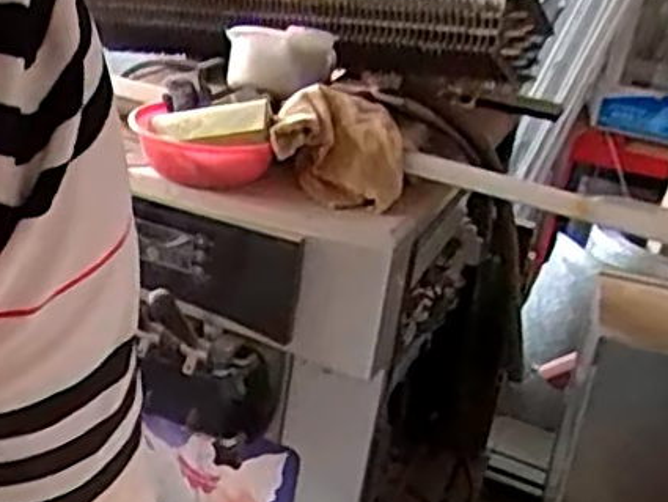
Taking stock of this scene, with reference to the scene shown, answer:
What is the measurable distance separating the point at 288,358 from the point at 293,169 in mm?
221

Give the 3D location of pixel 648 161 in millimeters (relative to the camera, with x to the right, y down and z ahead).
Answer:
(763, -218, 2338)

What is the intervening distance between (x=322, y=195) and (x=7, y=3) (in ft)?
2.697

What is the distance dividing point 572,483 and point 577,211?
643 mm

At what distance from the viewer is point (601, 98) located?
2.533 meters

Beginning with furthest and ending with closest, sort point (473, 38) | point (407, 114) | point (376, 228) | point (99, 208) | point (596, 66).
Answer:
point (596, 66) → point (407, 114) → point (473, 38) → point (376, 228) → point (99, 208)

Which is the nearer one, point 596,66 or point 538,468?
point 538,468

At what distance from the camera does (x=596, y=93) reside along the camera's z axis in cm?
252.3

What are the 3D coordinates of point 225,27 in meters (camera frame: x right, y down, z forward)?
(-0.139, -0.287, 1.192)

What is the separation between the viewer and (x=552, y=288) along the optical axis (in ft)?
7.141

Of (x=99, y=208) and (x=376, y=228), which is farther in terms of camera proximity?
(x=376, y=228)

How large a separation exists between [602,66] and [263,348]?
1757mm

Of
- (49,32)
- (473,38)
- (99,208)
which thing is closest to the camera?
(49,32)

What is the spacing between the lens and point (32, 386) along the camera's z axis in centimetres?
27.4

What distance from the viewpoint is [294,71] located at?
1.135 meters

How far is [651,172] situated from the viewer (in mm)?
2316

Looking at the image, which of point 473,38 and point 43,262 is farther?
point 473,38

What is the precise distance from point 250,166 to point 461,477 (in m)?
0.856

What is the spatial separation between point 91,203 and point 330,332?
0.780m

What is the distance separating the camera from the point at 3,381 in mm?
267

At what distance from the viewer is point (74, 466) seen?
294 millimetres

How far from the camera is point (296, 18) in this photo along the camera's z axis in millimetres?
1183

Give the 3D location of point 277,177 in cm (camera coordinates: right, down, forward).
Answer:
(-6.5, -8.5, 107.3)
